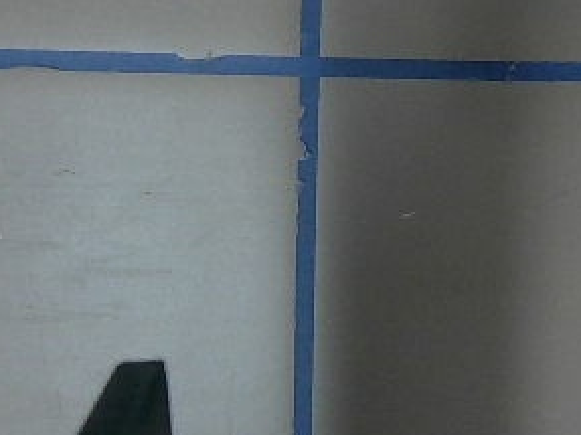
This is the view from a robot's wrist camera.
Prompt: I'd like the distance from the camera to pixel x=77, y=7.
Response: 17.8 inches

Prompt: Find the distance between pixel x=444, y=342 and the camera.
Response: 18.9 inches

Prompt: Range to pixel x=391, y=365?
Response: 19.1 inches

